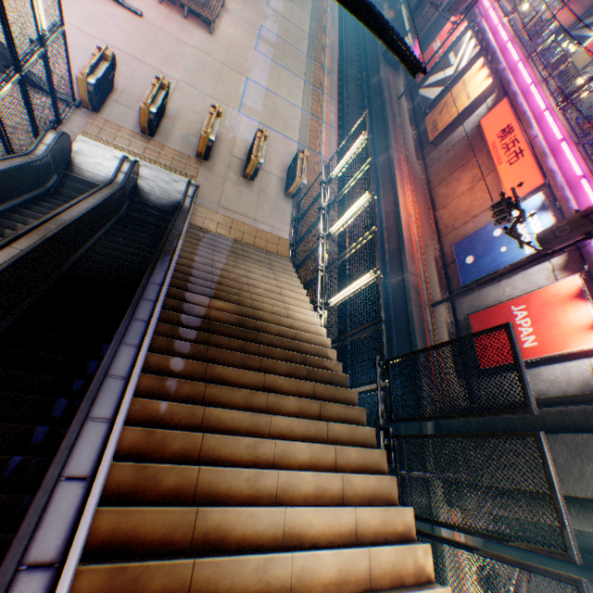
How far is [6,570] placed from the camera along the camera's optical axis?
1.81m

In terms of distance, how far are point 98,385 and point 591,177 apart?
17.7 m

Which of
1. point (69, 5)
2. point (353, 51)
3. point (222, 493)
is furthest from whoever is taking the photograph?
point (353, 51)

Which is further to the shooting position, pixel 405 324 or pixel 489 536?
pixel 405 324

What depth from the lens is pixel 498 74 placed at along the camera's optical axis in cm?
1706

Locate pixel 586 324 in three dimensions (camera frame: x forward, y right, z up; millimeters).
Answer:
(10148, 9942, -967)

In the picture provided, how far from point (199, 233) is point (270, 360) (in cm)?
622

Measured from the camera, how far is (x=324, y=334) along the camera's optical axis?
7.78 m

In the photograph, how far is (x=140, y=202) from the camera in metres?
10.1

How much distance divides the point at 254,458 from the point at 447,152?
22.0 meters

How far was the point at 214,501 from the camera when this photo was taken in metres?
3.44

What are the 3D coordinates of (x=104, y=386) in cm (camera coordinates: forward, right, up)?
(315, -205, -96)

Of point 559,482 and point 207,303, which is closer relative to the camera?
point 207,303

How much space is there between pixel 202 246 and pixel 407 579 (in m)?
8.82

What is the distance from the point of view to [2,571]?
70.7 inches

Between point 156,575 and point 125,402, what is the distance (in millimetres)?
1528

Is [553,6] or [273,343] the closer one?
[273,343]

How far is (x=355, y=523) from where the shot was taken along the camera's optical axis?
150 inches

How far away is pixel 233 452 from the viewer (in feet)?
12.8

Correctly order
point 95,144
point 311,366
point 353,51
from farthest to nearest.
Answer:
1. point 353,51
2. point 95,144
3. point 311,366

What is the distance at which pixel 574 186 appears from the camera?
12.5m

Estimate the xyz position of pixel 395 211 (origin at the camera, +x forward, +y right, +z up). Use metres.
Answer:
(18.19, 6.05, 5.20)

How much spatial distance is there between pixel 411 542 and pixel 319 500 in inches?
52.6
